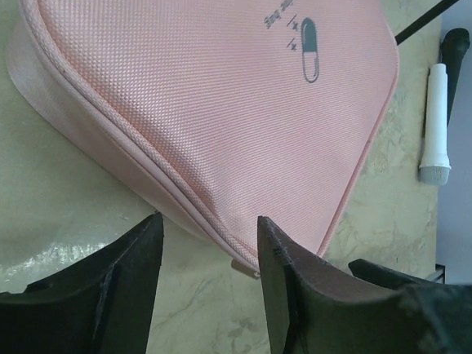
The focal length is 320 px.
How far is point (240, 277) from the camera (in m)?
0.301
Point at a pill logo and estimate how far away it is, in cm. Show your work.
Position in the image: (309, 35)
Edges: (308, 18), (311, 82)
Apparent span = sqrt((311 - 308)^2 + (82 - 18)^2) = 64 px
Physical span ≈ 4.1 cm
Distance from the camera = focal length * physical span / apparent span = 320 * 4.1 / 64 = 20.5 cm
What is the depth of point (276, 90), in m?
0.186
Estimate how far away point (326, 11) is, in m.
0.216
